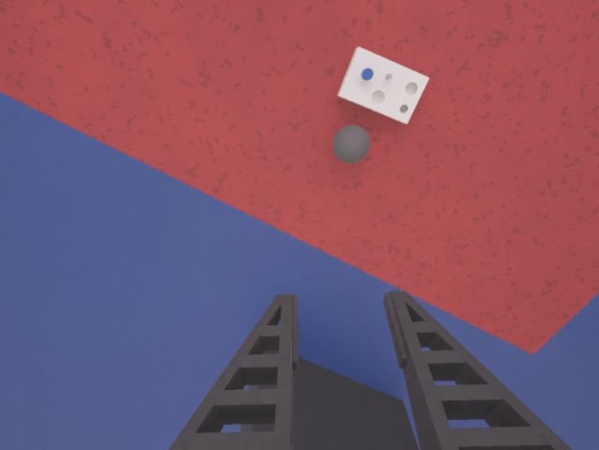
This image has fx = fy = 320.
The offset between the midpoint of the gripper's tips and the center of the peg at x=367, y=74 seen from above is 0.09 m.
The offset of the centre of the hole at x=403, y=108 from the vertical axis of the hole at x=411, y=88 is 0.02 m.
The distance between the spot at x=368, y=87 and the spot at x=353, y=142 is 0.06 m.
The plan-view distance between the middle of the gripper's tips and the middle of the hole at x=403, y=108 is 0.10 m.
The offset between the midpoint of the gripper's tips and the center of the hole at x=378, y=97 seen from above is 0.08 m.
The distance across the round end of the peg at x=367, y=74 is 0.01 m.
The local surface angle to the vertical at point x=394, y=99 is 90°.
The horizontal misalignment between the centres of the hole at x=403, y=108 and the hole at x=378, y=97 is 0.03 m.
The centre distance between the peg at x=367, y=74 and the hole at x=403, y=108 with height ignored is 0.05 m.
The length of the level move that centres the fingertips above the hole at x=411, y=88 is 0.12 m.
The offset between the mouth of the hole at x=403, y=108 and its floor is 0.01 m.
